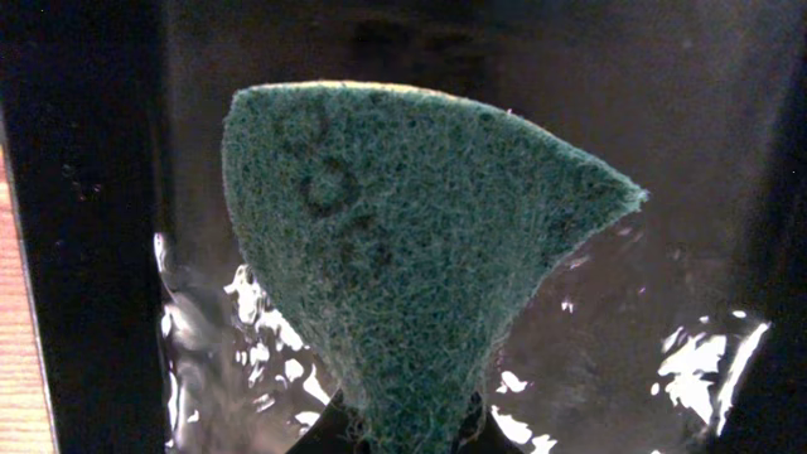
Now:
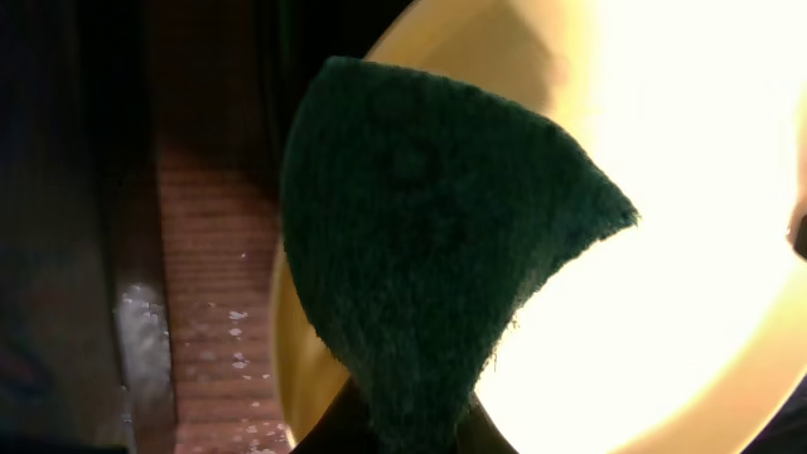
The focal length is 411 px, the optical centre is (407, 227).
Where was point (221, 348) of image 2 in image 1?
out of view
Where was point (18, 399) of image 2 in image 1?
out of view
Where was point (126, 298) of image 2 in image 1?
out of view
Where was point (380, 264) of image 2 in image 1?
moved
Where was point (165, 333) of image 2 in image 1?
out of view
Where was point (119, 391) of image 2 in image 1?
out of view
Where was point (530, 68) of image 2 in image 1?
out of view
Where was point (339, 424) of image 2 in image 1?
on the gripper
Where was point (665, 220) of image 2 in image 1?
out of view
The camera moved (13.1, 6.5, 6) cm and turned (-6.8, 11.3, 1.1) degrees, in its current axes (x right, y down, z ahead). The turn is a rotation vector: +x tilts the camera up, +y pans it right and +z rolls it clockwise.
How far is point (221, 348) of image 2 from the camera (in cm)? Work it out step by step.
Match in image 1: out of view, so can't triangulate
Depth ~ 12.6 cm
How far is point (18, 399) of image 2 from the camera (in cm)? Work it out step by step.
Match in image 1: out of view, so can't triangulate
Depth ~ 12.0 cm
